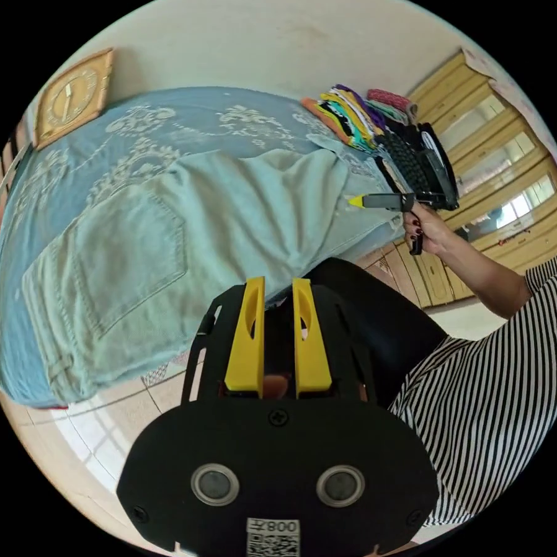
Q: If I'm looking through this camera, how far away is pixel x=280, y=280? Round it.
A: 26 cm
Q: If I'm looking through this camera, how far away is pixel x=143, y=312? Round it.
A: 17 cm
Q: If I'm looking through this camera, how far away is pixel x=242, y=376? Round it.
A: 6 cm
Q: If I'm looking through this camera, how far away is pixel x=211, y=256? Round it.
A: 23 cm
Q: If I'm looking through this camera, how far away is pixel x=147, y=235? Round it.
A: 20 cm
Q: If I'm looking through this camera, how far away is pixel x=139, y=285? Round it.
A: 18 cm
